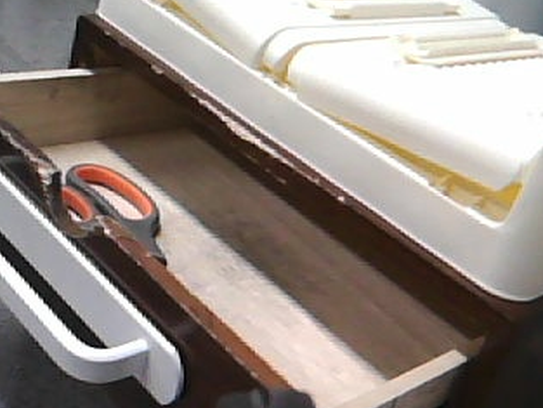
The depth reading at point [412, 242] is 394mm.
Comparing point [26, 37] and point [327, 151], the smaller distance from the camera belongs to point [327, 151].
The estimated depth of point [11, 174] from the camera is 416mm.
